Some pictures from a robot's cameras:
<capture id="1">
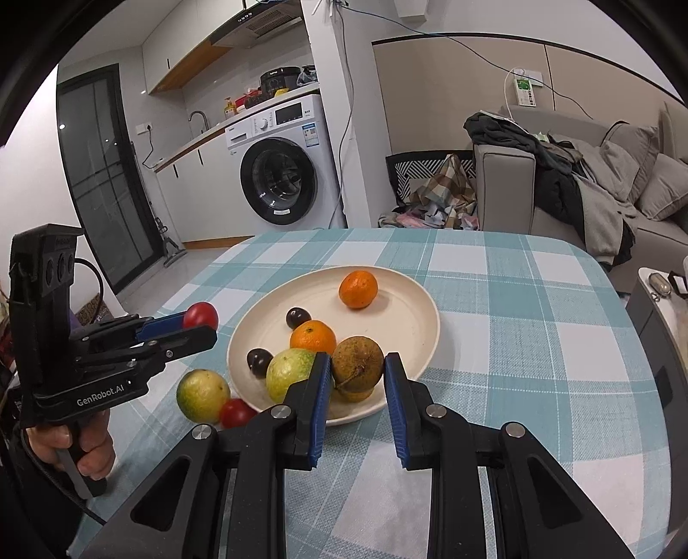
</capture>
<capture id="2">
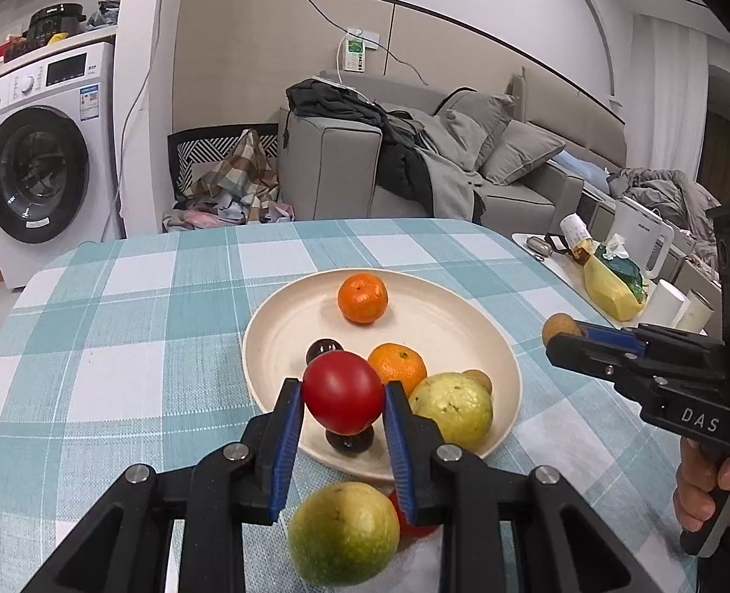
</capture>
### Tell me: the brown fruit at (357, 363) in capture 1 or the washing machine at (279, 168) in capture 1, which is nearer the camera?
brown fruit

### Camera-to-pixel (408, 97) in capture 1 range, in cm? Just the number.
119.9

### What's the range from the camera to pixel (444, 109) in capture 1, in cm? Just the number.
116.6

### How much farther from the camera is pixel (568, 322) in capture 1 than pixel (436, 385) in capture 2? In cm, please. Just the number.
3.5

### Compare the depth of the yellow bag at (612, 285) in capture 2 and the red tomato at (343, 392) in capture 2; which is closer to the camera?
red tomato

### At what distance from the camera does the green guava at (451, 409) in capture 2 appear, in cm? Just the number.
15.9

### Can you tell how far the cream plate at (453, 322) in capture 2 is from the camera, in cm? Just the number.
28.3

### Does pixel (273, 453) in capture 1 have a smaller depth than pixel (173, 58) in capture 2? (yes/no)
yes

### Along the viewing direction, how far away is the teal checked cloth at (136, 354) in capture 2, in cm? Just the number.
20.4

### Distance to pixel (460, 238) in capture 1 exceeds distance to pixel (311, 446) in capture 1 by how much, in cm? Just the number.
30.7

